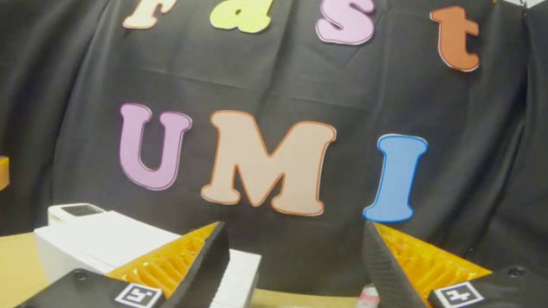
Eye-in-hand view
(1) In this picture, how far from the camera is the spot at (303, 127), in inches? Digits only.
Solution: 30.6
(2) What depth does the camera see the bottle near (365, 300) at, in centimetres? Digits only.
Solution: 61.8
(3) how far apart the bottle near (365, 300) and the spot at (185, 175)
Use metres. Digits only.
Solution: 0.665
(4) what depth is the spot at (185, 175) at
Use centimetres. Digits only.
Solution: 83.9
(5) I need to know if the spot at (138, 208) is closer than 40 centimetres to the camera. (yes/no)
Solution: No.
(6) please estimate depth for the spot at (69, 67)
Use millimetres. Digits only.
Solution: 860
